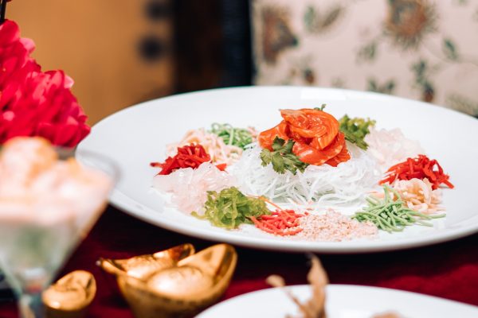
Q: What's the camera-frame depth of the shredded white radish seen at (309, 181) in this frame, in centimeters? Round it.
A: Looks like 89 cm.
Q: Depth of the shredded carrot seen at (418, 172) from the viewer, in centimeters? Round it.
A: About 87 cm.
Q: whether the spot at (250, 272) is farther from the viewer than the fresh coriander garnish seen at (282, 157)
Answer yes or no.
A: No.
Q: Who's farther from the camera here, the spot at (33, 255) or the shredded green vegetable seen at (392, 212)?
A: The shredded green vegetable seen at (392, 212) is farther.
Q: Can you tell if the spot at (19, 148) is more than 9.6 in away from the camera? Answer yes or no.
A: Yes.
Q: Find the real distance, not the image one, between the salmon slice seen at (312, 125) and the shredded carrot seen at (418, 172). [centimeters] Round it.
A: Somewhere around 11 cm.
